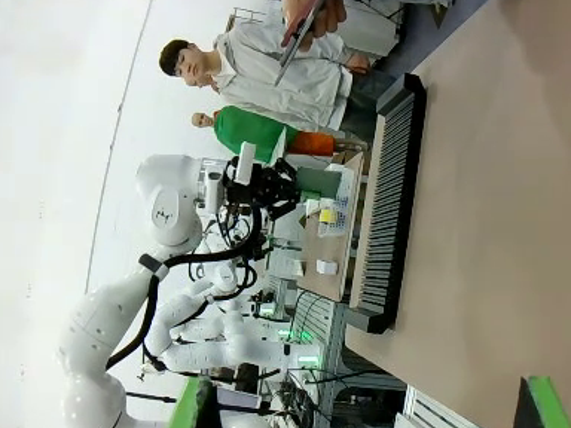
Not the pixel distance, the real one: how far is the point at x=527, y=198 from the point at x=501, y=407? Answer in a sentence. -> As the crow flies, the point at x=527, y=198 to the point at x=501, y=407 is 0.234 metres.
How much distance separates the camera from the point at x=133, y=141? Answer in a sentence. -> The point at x=133, y=141 lies at roughly 5.682 metres from the camera.
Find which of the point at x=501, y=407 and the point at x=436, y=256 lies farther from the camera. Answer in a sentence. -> Of the point at x=501, y=407 and the point at x=436, y=256, the more remote from the camera is the point at x=436, y=256.
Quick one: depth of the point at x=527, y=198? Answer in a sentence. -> The distance between the lens and the point at x=527, y=198 is 0.550 metres.
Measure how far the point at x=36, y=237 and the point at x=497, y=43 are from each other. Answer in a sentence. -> The distance from the point at x=36, y=237 to the point at x=497, y=43 is 5.484 metres.
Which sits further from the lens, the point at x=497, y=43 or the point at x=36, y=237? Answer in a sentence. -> Measured from the camera, the farther of the point at x=36, y=237 and the point at x=497, y=43 is the point at x=36, y=237.
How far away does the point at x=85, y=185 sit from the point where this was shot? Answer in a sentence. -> The z-distance from the camera to the point at x=85, y=185 is 5.490 metres.
